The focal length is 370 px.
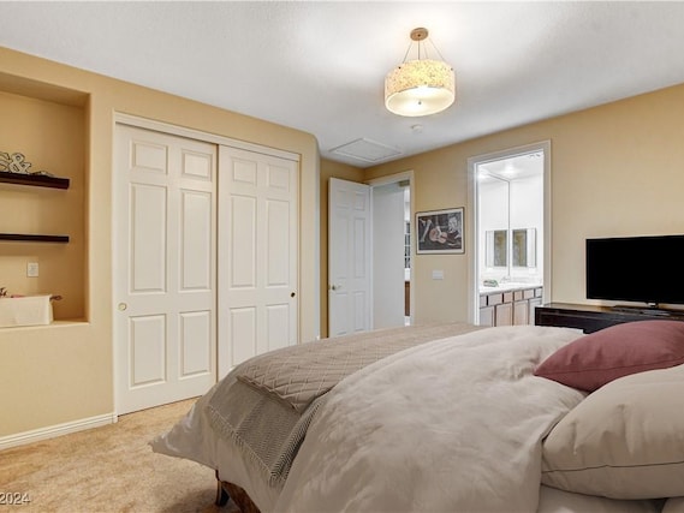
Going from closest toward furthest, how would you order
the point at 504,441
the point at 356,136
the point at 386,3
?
1. the point at 504,441
2. the point at 386,3
3. the point at 356,136

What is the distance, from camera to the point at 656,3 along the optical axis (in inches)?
74.2

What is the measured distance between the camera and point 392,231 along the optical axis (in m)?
5.37

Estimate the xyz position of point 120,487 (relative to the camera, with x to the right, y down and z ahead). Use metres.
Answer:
(-1.13, 1.18, 1.90)

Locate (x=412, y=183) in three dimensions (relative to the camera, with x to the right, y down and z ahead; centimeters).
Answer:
(89, -92, 460)

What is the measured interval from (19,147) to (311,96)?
7.10 ft

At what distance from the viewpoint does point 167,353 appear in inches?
119

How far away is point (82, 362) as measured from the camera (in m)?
2.60

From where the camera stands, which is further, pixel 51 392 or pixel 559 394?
pixel 51 392

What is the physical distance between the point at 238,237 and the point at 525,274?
422 centimetres

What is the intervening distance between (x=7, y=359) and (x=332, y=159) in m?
3.68

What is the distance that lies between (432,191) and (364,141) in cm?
102

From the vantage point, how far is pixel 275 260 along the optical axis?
11.9 feet

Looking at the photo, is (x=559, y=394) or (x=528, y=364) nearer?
(x=559, y=394)

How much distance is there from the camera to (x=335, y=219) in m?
4.67

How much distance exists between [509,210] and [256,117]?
411cm

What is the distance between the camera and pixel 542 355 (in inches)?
52.1

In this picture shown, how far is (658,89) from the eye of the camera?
2.81m

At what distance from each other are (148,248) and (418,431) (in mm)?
2765

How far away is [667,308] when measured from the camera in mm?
2768

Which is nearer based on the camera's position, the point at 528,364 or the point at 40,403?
the point at 528,364

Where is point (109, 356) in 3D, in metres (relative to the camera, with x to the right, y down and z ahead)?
(-1.69, 0.73, 2.70)

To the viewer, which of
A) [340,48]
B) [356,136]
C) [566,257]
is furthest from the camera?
[356,136]
